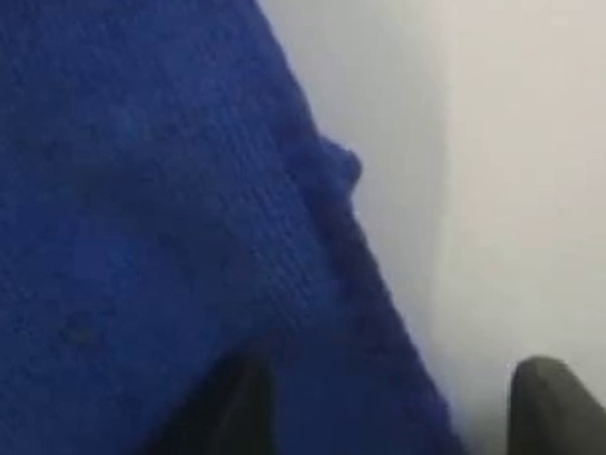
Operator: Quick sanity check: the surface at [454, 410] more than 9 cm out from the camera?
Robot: yes
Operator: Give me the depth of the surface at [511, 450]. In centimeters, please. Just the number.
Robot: 11.4
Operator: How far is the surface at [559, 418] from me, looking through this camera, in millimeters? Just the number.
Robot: 99
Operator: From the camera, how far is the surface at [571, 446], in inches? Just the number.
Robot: 3.7
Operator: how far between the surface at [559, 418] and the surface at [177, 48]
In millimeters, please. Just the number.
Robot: 58
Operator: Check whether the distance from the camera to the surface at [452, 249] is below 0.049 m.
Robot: no
